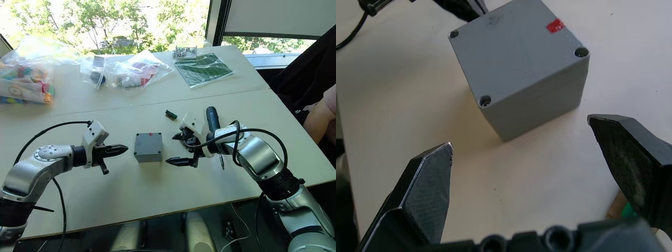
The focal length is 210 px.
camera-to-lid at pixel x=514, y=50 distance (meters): 0.136
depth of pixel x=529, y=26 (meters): 0.142
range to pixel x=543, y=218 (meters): 0.140
